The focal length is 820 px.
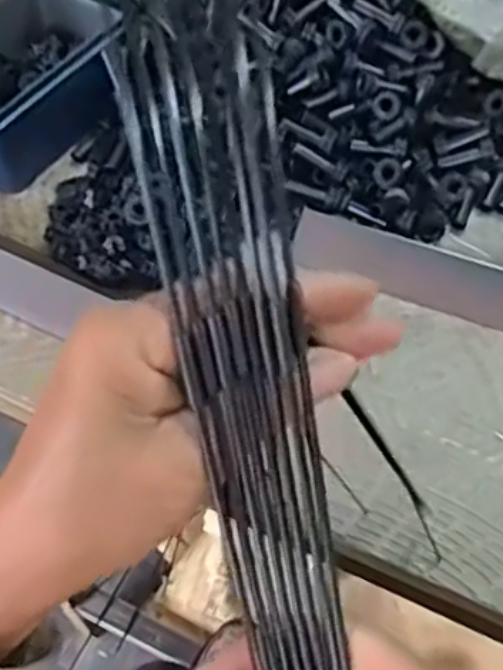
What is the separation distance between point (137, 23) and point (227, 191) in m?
0.15

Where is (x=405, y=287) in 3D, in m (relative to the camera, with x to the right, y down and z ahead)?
(0.097, -0.029, 0.511)

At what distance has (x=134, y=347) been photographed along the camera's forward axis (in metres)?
0.22

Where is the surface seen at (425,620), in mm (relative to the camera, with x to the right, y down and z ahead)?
(232, 380, 1056)

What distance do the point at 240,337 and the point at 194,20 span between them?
17.30 inches

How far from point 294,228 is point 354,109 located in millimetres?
102

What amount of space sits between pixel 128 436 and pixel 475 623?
0.26 meters

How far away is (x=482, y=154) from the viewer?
565mm

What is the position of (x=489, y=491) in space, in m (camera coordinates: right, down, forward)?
(0.127, 0.083, 0.425)

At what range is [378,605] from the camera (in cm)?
105.2

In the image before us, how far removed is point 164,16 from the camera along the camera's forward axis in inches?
23.87

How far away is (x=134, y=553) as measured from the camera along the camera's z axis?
22.4 cm

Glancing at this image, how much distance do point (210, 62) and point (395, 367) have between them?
25.7 cm

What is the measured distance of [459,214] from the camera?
0.55m

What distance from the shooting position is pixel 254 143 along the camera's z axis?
549 mm

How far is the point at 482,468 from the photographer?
0.43 metres

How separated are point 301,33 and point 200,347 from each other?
0.42 meters

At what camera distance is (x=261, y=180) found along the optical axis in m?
0.54
